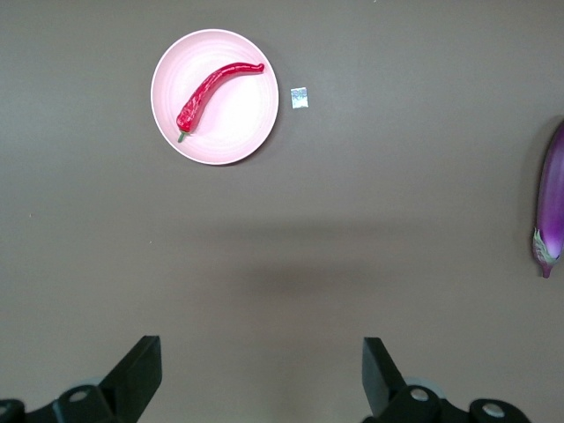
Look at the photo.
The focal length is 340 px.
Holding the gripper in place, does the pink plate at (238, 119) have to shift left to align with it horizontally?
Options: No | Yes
No
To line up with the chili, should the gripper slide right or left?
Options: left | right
left
